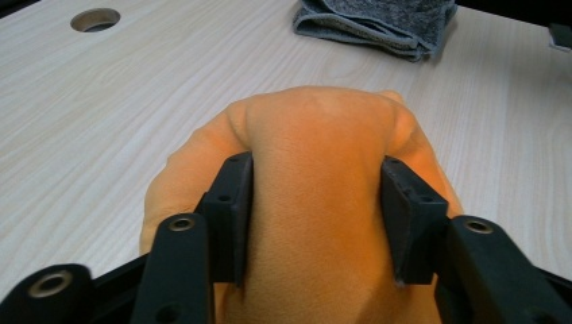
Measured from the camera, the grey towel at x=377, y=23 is 28 cm away.
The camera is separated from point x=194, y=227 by 7 cm.
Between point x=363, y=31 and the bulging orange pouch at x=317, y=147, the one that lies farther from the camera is point x=363, y=31.
